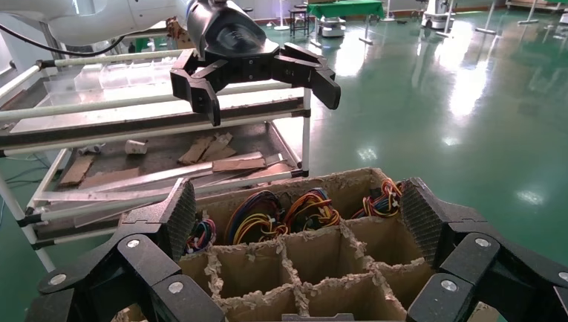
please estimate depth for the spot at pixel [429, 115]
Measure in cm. About 333.8 cm.
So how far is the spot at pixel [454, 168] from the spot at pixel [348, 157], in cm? About 80.7 cm.
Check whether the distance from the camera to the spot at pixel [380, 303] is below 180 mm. No.
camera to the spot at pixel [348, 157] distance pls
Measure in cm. About 271.1 cm.
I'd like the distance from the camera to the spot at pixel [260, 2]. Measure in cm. About 632.2 cm.
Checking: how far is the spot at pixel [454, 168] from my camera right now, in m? About 2.533 m.
